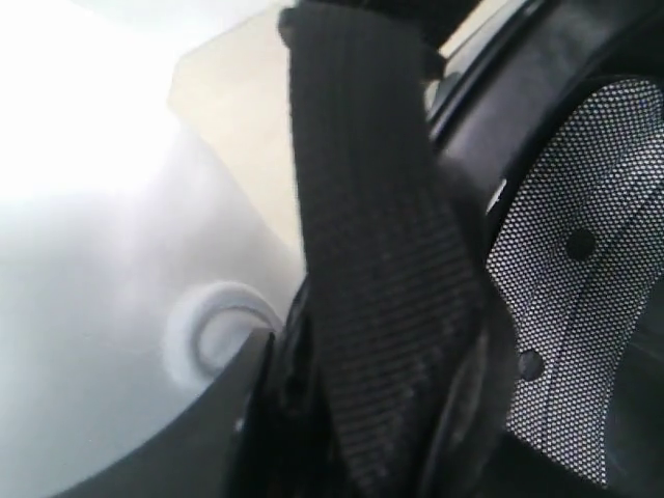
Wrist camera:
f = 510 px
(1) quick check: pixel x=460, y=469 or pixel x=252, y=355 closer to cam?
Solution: Pixel x=460, y=469.
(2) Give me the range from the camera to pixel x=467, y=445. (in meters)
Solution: 0.07 m.
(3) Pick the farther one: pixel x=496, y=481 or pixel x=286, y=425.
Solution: Pixel x=286, y=425.
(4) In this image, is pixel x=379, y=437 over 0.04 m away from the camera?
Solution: Yes.
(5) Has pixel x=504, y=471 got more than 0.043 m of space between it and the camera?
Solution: Yes.
